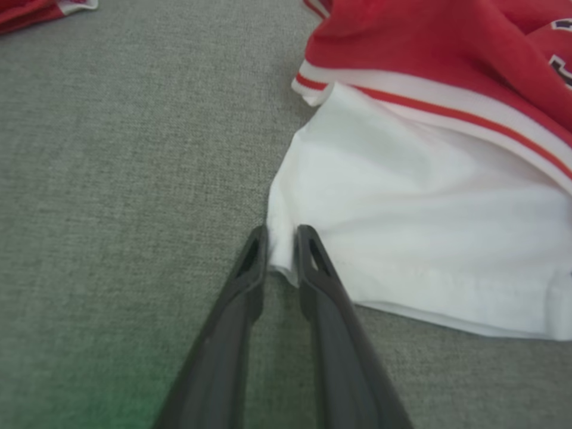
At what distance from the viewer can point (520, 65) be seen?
0.342ft

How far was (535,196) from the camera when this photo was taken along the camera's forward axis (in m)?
0.114

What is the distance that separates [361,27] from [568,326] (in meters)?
0.128

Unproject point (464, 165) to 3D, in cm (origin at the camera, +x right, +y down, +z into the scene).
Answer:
(7.1, -1.9, 11.7)

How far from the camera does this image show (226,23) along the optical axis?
0.493 feet

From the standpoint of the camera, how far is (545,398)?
0.096m

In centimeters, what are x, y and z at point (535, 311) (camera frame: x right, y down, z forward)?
(8.9, 3.5, 10.4)

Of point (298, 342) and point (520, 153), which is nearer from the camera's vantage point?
point (298, 342)

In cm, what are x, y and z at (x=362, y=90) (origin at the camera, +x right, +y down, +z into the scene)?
(3.0, -4.9, 11.5)

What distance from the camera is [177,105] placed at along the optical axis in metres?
0.116

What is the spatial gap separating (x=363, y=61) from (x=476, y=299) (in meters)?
0.094

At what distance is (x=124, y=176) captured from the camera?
0.099 m

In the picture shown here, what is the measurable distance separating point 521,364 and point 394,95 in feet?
0.352

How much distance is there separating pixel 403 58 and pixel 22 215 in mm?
143

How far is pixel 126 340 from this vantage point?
0.081 m

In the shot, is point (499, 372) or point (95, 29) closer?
point (499, 372)

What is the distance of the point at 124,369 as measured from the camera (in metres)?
0.078

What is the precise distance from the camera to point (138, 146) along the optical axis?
0.343ft

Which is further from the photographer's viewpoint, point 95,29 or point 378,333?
point 95,29

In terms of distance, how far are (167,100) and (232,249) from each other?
7.0cm
